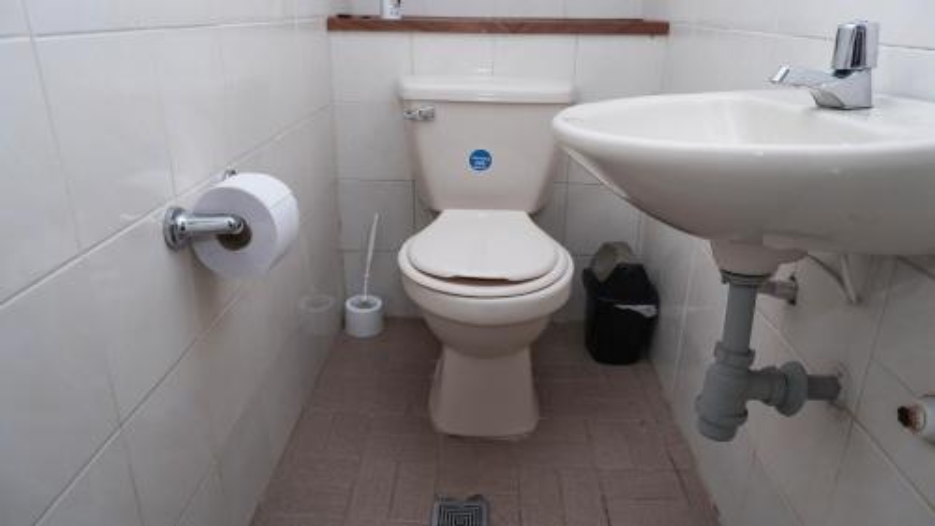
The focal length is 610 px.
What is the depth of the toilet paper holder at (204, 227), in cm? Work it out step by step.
Edge pixels: (164, 241), (246, 222)
Actual size ≈ 11.9 cm
Size in the image = sqrt((246 - 164)^2 + (241 - 222)^2) = 84 px
Distance = focal length * actual size / size in the image = 610 * 11.9 / 84 = 86.4 cm
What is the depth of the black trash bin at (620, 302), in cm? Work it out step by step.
Edge pixels: (618, 241), (623, 364)
Actual size ≈ 34.4 cm
Size in the image = sqrt((623 - 618)^2 + (364 - 241)^2) = 123 px
Distance = focal length * actual size / size in the image = 610 * 34.4 / 123 = 170.6 cm
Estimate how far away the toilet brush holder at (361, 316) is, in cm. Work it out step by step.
Edge pixels: (363, 294), (363, 338)
Actual size ≈ 13.8 cm
Size in the image = 338 - 294 = 44 px
Distance = focal length * actual size / size in the image = 610 * 13.8 / 44 = 191.3 cm
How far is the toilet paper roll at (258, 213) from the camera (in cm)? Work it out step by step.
Edge pixels: (190, 213), (300, 213)
Actual size ≈ 16.0 cm
Size in the image = 300 - 190 = 110 px
Distance = focal length * actual size / size in the image = 610 * 16.0 / 110 = 88.7 cm
